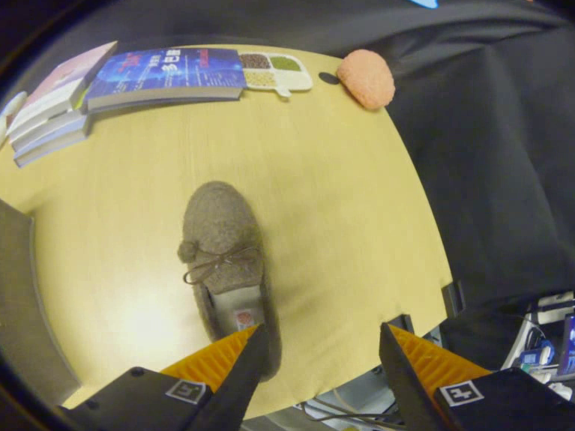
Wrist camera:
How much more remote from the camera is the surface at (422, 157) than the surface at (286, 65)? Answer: 18.3 inches
